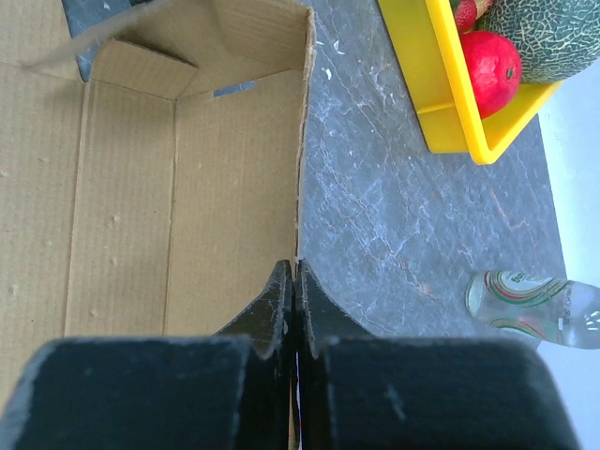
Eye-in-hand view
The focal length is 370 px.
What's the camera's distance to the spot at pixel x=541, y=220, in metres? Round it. 0.54 metres
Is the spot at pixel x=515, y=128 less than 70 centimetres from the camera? yes
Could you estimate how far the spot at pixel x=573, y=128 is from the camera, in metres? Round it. 0.52 metres
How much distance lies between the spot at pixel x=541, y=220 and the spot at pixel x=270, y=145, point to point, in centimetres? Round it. 52 centimetres
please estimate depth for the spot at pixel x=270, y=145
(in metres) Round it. 0.18 metres
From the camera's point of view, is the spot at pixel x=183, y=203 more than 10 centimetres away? yes
